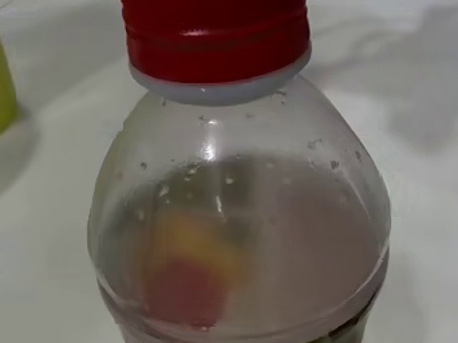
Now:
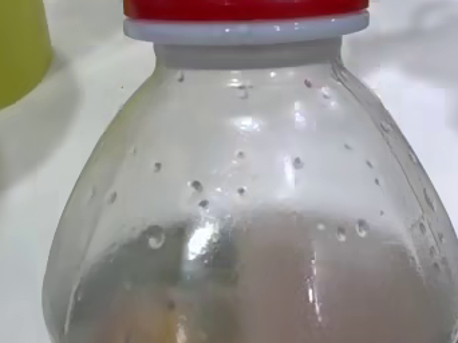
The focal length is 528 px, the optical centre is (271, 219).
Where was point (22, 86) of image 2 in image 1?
out of view
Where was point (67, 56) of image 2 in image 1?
[30, 109]
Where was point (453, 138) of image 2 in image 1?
[387, 142]
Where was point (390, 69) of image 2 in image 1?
[330, 91]
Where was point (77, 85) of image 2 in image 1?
[38, 129]
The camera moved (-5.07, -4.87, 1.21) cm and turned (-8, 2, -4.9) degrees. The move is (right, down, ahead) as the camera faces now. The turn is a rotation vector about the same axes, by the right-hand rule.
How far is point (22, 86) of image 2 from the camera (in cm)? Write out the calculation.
In image 1: out of view, so can't triangulate
Depth by eye ≈ 38.6 cm
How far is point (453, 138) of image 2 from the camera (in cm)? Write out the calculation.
In image 1: (387, 142)
Lens distortion: small
With the camera's turn undone = (387, 142) rotated by (8, -2, 4.9) degrees = (380, 75)
Parallax in x = 380 − 453 = -73 px
Pixels from centre = 380 − 271 = 109 px
Depth = (focal length × move right − pixels from centre × move ahead) ÷ parallax = (528 × (-5.07) − 109 × 1.21) ÷ (-73) = (-2676.96 − 131.89) ÷ (-73) = -2808.85 ÷ (-73) = 38.5 cm
